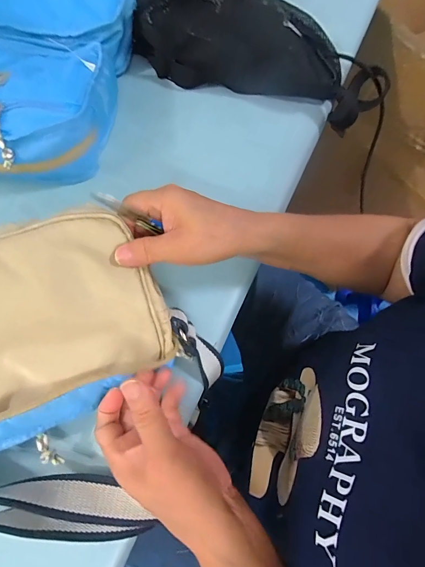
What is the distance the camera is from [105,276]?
238 millimetres

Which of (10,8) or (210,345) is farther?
(10,8)

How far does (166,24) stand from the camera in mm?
375

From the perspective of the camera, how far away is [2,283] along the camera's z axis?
21.6 centimetres

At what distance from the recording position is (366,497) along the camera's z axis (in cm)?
20.5

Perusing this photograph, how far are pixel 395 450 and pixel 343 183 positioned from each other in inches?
26.62

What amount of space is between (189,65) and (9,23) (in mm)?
226

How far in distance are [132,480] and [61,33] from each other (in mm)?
481

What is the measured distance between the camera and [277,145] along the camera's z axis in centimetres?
42.7

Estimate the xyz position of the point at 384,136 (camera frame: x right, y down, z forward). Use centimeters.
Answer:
(32.7, -28.9, 65.5)

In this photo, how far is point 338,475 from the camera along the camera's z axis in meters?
0.223

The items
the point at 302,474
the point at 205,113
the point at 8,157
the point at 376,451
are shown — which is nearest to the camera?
the point at 376,451

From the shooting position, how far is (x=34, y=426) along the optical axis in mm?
240

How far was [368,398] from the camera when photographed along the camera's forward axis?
23.8 cm

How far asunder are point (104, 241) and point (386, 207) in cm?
68.9

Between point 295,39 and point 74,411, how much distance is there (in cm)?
48.6

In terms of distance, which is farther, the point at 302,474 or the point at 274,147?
the point at 274,147

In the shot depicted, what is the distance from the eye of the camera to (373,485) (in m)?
0.207

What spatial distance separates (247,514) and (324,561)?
0.163ft

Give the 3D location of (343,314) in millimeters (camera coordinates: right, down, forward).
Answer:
(200, 47, 526)

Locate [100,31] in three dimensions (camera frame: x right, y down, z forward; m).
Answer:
(-0.137, -0.304, 0.364)

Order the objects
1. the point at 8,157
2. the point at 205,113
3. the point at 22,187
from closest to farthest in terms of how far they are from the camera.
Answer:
the point at 8,157
the point at 22,187
the point at 205,113

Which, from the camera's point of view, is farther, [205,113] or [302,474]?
[205,113]
